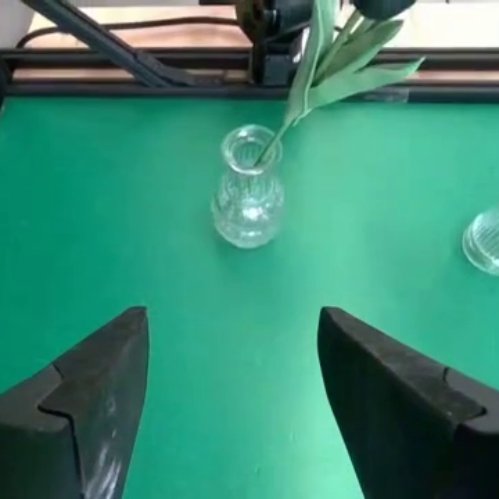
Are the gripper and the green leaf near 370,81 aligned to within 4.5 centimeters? no
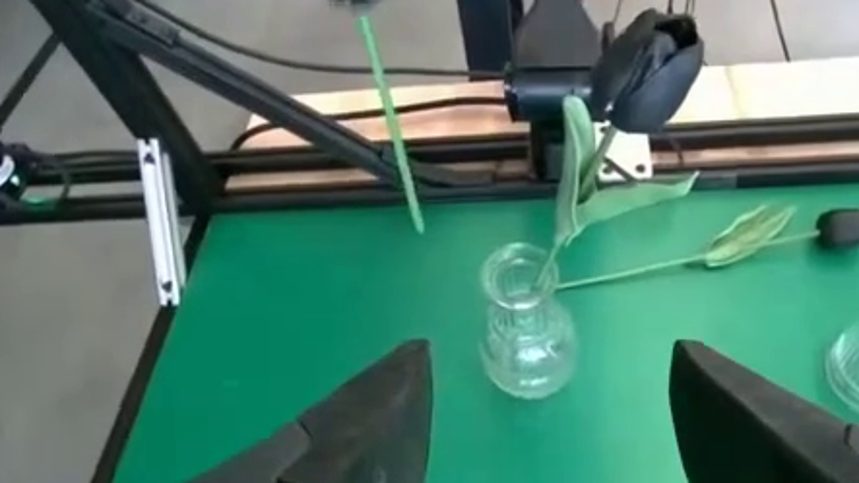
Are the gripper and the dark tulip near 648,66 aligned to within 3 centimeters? no
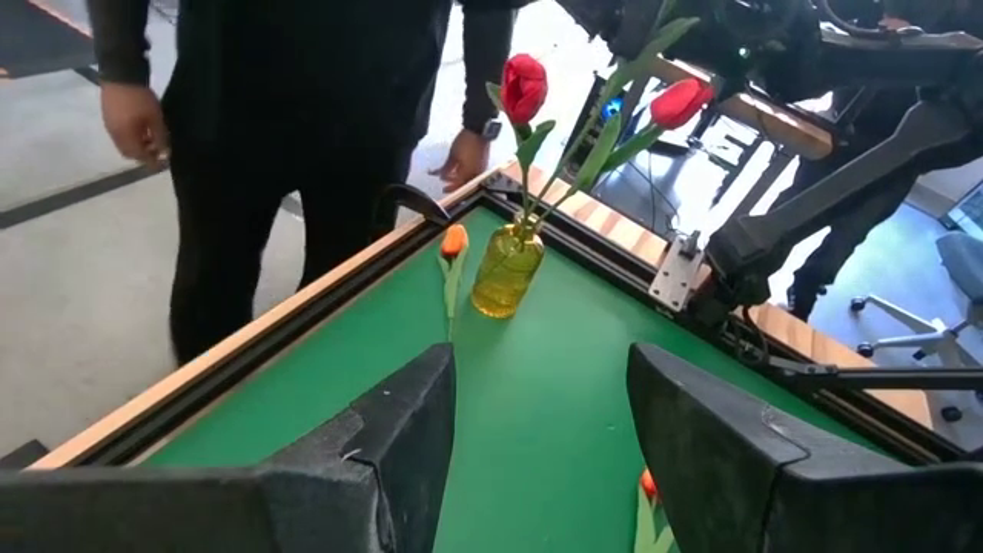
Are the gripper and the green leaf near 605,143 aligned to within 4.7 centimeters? no
